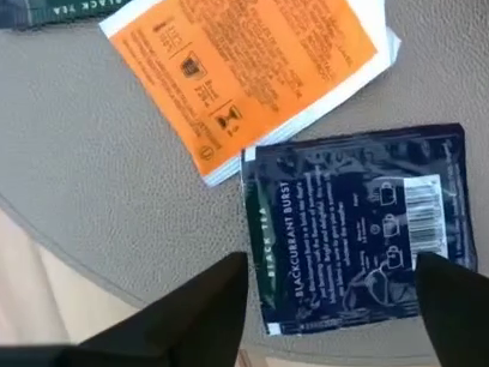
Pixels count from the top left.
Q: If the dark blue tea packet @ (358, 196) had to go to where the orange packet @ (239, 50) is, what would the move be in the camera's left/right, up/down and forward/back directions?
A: left 3.8 centimetres / up 4.7 centimetres / forward 0.5 centimetres
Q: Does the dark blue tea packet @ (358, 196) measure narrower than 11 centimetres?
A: yes
